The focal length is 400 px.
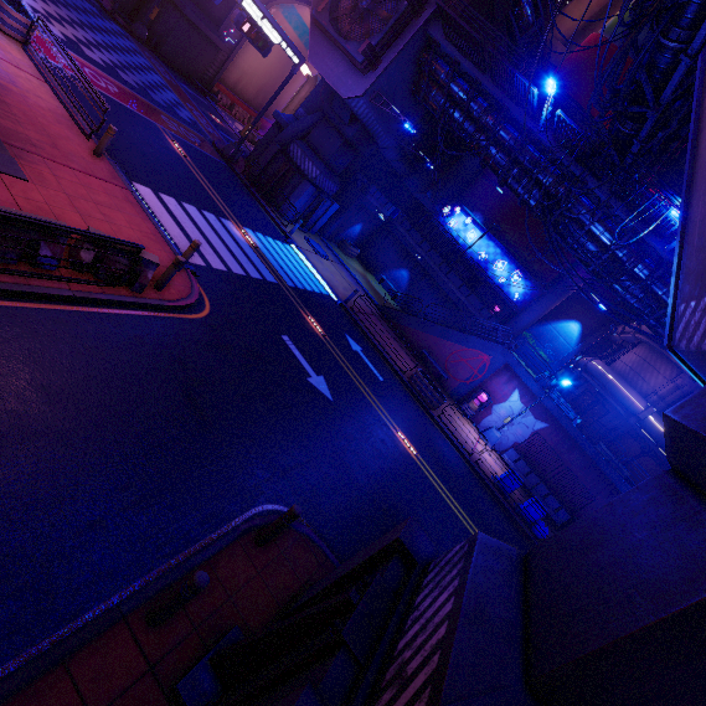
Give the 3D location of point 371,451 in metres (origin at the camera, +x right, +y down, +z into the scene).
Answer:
(0.64, 3.26, 13.14)

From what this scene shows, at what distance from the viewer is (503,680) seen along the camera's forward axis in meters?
2.93

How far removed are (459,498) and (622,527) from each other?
13.0 meters

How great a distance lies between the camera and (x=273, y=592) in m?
6.72

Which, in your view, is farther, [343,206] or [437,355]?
[343,206]

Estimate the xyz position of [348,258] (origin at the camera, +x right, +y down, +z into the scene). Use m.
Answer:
(-0.34, -7.44, 31.51)

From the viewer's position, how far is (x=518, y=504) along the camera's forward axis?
20.2m

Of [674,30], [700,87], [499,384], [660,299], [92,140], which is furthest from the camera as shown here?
[499,384]

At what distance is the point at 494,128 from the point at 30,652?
22.8 m

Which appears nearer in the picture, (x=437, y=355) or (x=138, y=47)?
(x=437, y=355)

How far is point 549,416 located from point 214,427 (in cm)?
2157

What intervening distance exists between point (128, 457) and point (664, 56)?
17535mm

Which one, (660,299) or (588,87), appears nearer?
(660,299)

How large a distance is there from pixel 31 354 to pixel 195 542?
4.12m

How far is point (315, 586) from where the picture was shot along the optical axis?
21.8 feet

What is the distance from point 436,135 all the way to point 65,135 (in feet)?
78.2

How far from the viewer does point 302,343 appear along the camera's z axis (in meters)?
14.9

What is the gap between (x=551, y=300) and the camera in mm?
34600

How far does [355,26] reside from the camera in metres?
19.8

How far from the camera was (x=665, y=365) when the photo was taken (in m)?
26.5

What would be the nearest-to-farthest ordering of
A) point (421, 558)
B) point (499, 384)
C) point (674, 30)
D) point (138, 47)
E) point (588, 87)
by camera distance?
point (421, 558), point (674, 30), point (499, 384), point (138, 47), point (588, 87)

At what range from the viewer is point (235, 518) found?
7440mm

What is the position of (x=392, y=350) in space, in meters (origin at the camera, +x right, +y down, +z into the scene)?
(2.34, -0.13, 23.00)
